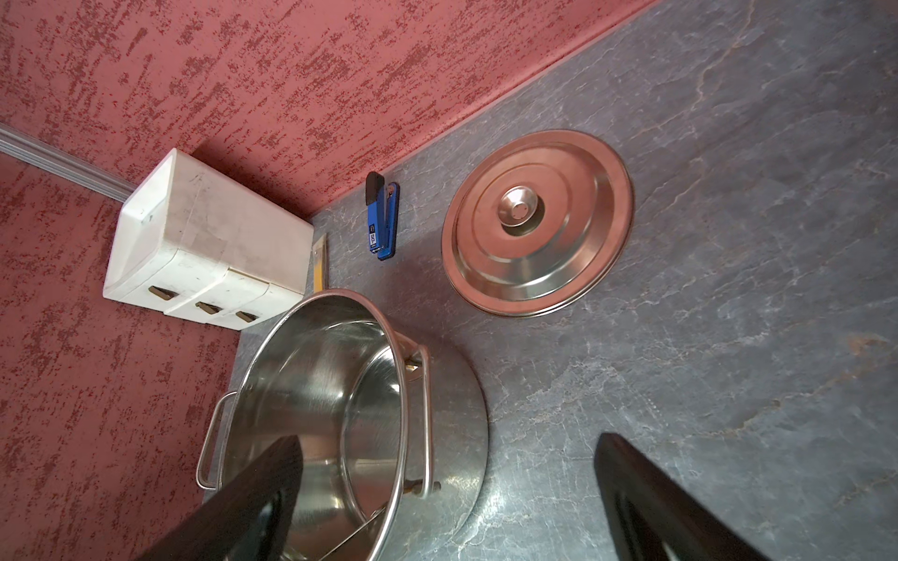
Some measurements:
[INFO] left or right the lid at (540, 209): right
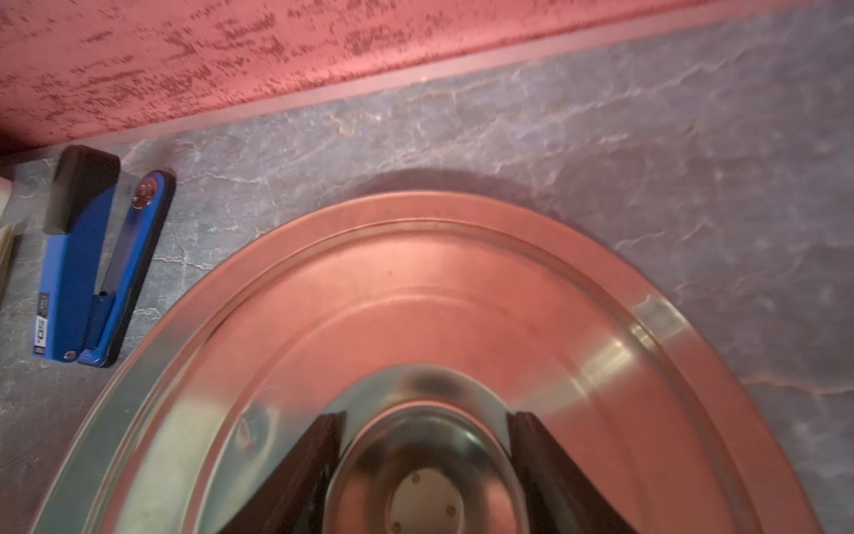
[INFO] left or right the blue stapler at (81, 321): left
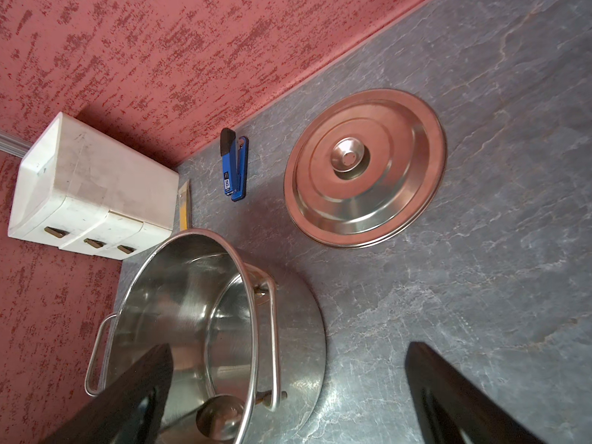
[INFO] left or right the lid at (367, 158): right
